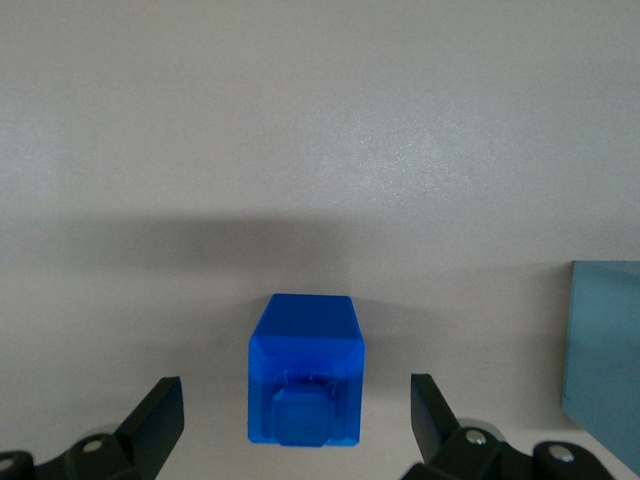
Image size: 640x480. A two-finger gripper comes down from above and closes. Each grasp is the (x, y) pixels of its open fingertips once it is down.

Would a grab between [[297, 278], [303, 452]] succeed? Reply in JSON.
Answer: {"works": true}

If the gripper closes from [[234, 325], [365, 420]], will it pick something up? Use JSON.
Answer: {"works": true}

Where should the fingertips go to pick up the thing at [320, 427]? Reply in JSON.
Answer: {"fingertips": [[230, 367], [381, 371]]}

